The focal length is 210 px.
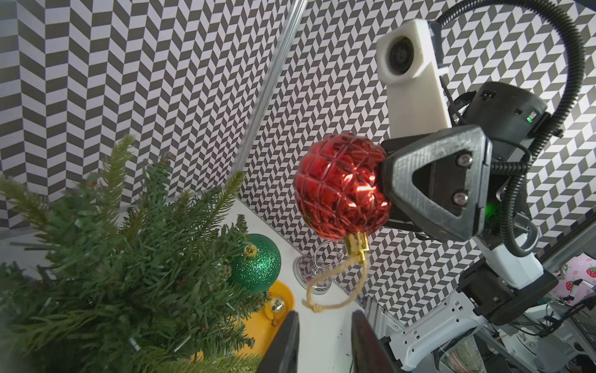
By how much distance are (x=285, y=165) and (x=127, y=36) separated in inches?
20.46

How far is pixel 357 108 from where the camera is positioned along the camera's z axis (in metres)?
0.675

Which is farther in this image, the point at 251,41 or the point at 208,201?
the point at 251,41

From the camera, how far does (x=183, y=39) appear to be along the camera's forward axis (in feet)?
1.473

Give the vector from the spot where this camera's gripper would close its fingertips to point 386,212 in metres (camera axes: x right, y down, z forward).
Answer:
(0.039, -0.043, 0.014)

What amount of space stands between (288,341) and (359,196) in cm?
6.3

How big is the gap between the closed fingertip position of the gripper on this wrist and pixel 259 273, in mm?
116

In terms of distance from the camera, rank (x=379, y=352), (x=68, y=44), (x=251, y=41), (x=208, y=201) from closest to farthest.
(x=379, y=352)
(x=208, y=201)
(x=68, y=44)
(x=251, y=41)

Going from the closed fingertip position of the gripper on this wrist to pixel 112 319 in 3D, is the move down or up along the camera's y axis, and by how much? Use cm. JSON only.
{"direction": "down", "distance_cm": 2.0}

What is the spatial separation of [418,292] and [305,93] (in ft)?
2.497

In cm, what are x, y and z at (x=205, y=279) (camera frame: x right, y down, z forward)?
(-7.4, 5.3, 14.3)

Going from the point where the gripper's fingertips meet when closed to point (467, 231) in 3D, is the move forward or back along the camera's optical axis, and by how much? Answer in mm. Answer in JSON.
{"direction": "forward", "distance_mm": 33}

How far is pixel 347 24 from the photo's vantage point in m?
0.628

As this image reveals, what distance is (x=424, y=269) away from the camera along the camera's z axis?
707 millimetres

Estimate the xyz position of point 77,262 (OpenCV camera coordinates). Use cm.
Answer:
(-13.9, 3.6, 12.2)

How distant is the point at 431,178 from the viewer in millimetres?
134

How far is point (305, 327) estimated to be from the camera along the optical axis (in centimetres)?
57.8

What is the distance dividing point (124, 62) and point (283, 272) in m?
0.615

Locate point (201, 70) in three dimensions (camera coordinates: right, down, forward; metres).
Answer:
(-0.279, -0.299, 0.521)

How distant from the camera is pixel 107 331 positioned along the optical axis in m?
0.125

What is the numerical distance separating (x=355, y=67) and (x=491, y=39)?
0.331m

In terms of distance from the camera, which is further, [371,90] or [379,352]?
[371,90]

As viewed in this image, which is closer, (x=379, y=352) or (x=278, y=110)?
(x=379, y=352)

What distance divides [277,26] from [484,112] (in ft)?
2.227

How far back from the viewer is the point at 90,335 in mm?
120

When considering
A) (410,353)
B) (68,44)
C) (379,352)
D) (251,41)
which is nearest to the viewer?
(379,352)

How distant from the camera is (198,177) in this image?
0.721m
